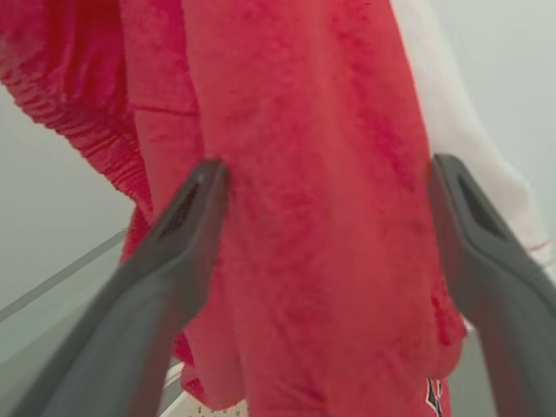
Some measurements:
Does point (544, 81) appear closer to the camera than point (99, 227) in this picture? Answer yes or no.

yes

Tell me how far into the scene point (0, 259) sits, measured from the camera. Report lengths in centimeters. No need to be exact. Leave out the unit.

68

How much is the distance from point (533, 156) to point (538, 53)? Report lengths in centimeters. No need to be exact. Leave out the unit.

12

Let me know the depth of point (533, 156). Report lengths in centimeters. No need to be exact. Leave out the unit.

54

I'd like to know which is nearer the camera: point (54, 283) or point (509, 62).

point (509, 62)

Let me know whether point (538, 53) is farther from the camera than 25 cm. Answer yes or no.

yes

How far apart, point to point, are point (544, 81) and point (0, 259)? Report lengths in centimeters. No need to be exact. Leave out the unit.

68

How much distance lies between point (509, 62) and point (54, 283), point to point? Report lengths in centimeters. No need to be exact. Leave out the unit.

66

